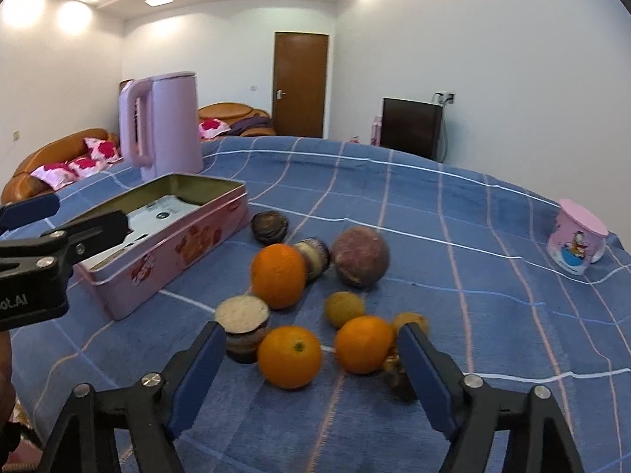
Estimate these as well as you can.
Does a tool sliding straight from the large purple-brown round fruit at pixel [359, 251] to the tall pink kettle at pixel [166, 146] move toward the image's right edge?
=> no
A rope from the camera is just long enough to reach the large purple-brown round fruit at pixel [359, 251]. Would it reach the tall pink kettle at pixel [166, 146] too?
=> no
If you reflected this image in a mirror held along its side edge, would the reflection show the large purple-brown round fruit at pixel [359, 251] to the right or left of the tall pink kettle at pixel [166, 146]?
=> left
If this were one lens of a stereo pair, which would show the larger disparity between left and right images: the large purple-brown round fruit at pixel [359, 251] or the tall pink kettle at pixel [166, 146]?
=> the large purple-brown round fruit
